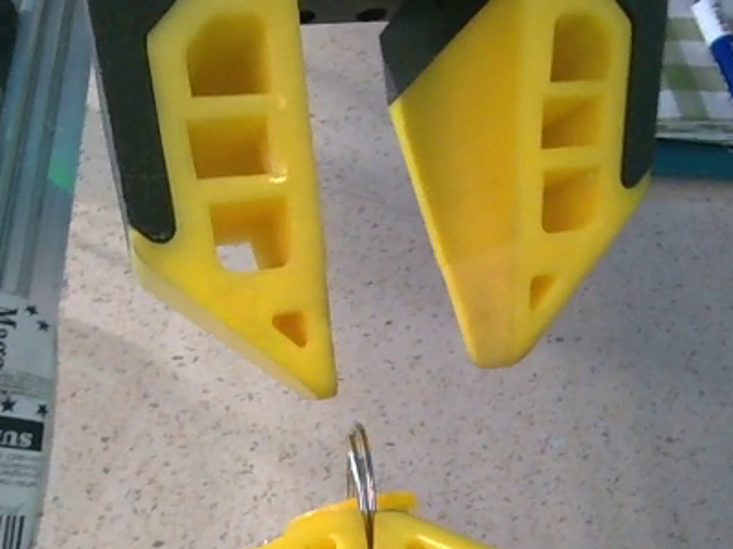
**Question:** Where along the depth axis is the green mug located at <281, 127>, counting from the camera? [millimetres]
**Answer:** I can't tell, because I don't see any green mug.

**Question:** The spot at pixel <173, 19> or the spot at pixel <596, 67>: which one is nearer the camera?
**Answer:** the spot at pixel <173, 19>

**Question:** Quick one: depth of the spot at pixel <623, 248>? [millimetres]
**Answer:** 475 mm

